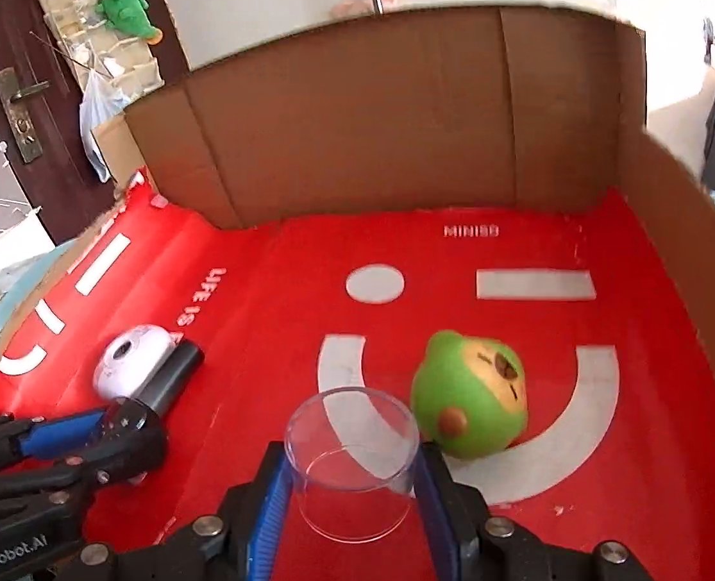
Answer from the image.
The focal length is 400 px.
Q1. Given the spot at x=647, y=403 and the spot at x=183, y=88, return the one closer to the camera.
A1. spot at x=647, y=403

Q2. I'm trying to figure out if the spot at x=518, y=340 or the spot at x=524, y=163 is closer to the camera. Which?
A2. spot at x=518, y=340

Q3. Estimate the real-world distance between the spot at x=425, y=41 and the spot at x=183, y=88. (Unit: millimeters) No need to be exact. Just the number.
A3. 169

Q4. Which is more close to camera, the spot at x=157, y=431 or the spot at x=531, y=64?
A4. spot at x=157, y=431

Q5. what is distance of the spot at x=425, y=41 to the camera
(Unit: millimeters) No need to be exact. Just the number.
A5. 193

